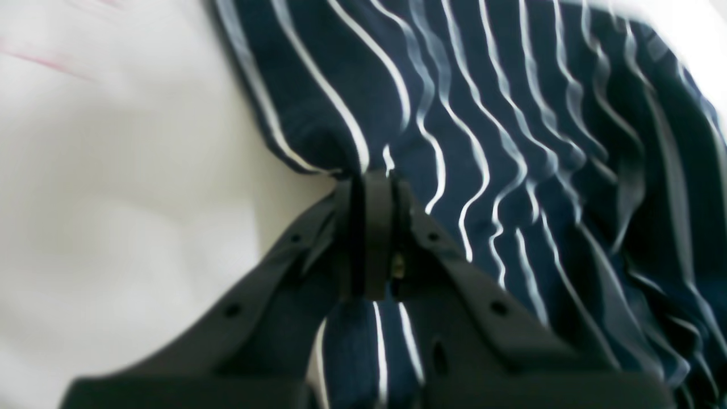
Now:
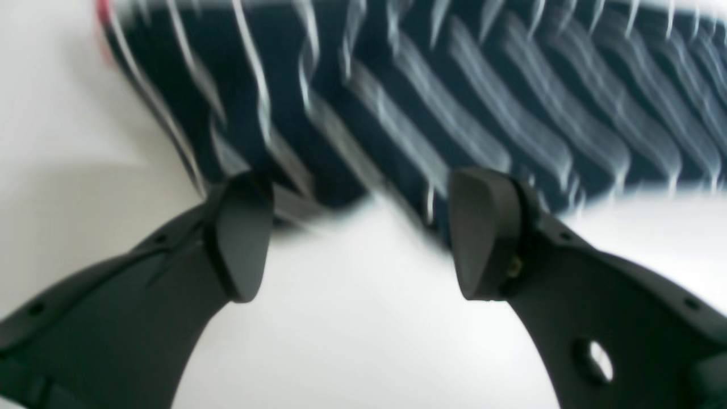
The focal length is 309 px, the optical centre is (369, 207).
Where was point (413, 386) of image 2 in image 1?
out of view
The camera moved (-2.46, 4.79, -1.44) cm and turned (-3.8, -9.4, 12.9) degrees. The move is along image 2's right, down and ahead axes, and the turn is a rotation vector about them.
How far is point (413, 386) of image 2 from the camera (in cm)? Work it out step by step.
Same point in image 1: out of view, so can't triangulate
Depth: about 16.9 cm
